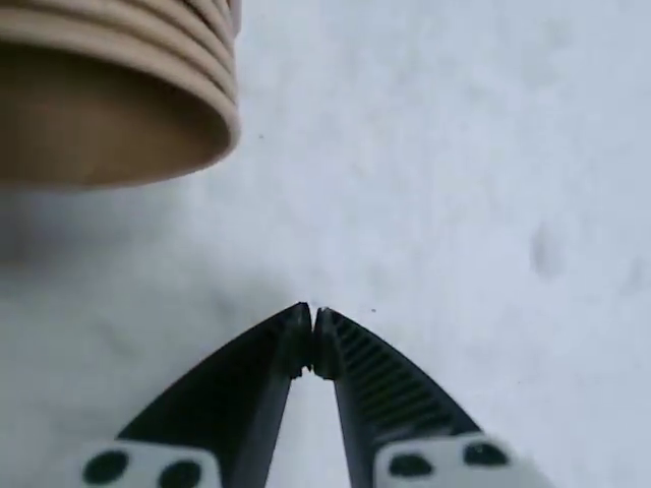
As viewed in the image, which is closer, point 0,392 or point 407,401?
point 407,401

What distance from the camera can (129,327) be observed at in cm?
14.7

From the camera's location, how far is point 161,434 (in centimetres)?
8.3

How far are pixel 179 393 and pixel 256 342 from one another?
0.97 inches

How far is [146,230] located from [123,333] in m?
0.034

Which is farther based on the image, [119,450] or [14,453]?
[14,453]

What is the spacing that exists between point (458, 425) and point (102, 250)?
0.118 meters

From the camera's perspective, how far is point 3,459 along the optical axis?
135 mm

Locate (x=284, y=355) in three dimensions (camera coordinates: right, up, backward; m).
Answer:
(-0.012, -0.027, -0.112)

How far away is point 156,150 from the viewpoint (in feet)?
0.429

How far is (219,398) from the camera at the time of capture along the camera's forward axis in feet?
0.309

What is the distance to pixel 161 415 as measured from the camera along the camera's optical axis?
8.9 cm

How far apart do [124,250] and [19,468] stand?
2.82 inches

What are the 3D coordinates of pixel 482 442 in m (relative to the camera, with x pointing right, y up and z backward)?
(0.026, -0.034, -0.080)

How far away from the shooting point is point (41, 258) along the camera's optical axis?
142 millimetres

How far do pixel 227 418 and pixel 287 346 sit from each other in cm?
3.0

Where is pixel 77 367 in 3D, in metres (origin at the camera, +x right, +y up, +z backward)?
(-0.080, -0.038, -0.143)

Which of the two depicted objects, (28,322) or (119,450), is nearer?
(119,450)

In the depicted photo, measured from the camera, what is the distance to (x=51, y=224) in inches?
5.62

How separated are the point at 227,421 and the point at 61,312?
86 mm

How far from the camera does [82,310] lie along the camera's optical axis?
0.473 ft
